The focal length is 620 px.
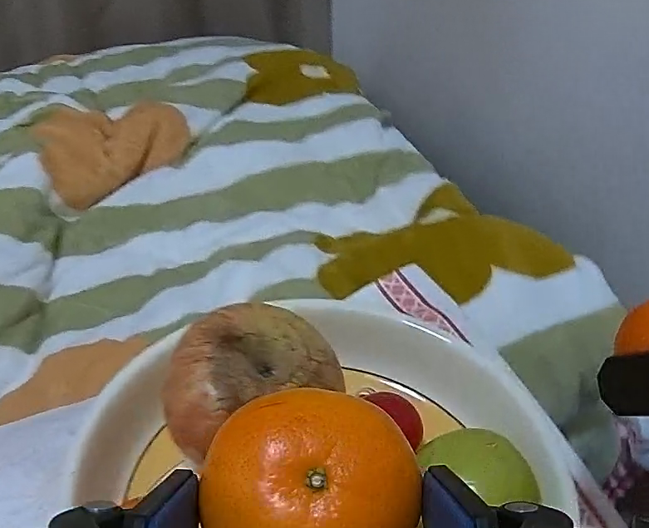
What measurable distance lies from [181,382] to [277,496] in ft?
0.323

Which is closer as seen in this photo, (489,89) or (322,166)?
(322,166)

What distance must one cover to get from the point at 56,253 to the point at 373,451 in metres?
0.611

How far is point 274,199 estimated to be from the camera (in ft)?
2.389

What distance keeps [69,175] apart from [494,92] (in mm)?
603

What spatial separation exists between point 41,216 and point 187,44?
61.7 centimetres

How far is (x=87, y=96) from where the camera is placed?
3.073 ft

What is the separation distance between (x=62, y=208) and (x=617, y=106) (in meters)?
0.676

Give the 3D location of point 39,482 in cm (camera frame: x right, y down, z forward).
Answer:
(-12.6, 9.4, 24.1)

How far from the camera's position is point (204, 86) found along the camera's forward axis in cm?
91.4

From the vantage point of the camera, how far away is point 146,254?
26.15 inches

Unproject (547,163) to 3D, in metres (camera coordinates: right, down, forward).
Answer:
(0.309, -0.146, 0.824)

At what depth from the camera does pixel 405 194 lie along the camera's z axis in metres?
0.726

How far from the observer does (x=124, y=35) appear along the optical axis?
1234mm

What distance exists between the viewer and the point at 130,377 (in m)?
0.250

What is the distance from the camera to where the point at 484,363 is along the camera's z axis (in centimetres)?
27.2

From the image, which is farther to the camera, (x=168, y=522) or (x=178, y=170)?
(x=178, y=170)

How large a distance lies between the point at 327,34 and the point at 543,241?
0.904m

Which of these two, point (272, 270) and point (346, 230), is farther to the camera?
point (346, 230)

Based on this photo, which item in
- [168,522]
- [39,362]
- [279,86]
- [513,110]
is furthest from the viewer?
[279,86]

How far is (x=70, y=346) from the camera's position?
53.4 cm

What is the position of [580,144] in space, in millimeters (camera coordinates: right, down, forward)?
(332, -163, 755)

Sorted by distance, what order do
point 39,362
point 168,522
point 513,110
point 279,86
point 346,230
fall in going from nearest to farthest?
point 168,522 < point 39,362 < point 346,230 < point 513,110 < point 279,86
